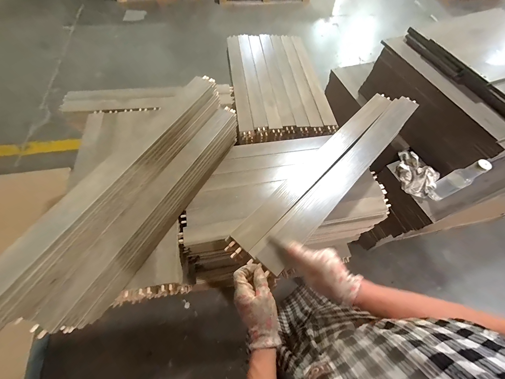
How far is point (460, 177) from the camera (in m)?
0.765
